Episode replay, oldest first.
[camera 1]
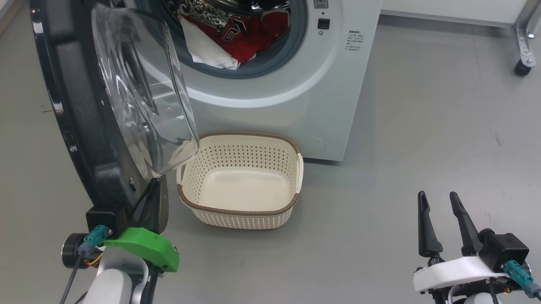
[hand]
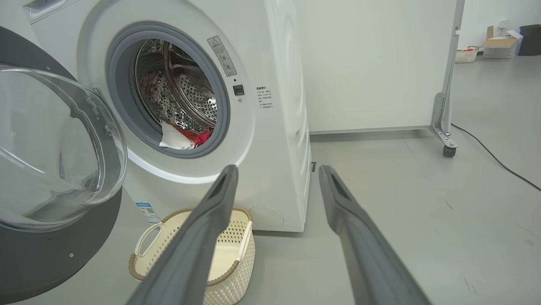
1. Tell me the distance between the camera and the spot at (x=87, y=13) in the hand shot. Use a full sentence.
The depth of the spot at (x=87, y=13) in the hand shot is 37.1 centimeters.
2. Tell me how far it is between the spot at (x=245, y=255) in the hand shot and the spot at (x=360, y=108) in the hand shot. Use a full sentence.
From the spot at (x=245, y=255) in the hand shot to the spot at (x=360, y=108) in the hand shot it is 72.6 centimeters.
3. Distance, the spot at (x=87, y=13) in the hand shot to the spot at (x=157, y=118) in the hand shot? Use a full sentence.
The vector from the spot at (x=87, y=13) in the hand shot to the spot at (x=157, y=118) in the hand shot has a length of 26.2 centimeters.
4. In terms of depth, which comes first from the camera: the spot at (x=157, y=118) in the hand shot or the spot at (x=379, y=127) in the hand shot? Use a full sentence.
Between the spot at (x=157, y=118) in the hand shot and the spot at (x=379, y=127) in the hand shot, the one that comes first in depth is the spot at (x=157, y=118) in the hand shot.
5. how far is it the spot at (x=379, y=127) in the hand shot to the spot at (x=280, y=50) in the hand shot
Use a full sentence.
The distance of the spot at (x=379, y=127) in the hand shot from the spot at (x=280, y=50) in the hand shot is about 68.8 centimeters.
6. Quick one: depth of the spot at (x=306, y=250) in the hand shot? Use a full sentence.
Relative to the camera, the spot at (x=306, y=250) in the hand shot sits at a depth of 51.1 centimeters.
